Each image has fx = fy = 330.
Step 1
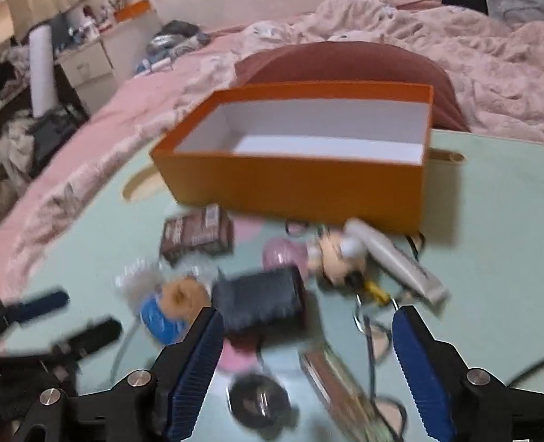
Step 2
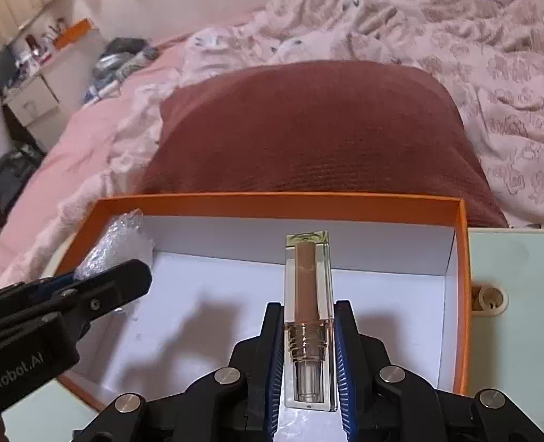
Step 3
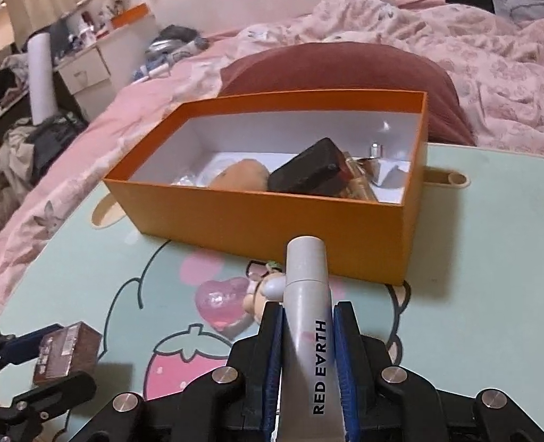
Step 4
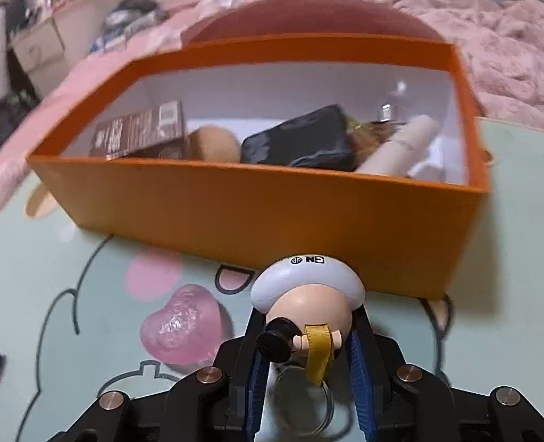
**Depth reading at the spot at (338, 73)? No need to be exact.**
19 centimetres

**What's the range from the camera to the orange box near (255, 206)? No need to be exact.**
11 centimetres

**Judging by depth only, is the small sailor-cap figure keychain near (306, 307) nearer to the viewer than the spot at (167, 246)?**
yes

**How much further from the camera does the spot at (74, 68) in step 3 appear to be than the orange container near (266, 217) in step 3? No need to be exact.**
110 centimetres

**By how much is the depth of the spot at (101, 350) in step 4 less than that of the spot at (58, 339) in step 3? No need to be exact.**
3 centimetres

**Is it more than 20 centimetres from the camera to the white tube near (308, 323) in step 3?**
no

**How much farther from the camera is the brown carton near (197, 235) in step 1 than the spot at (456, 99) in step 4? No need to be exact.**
12 centimetres

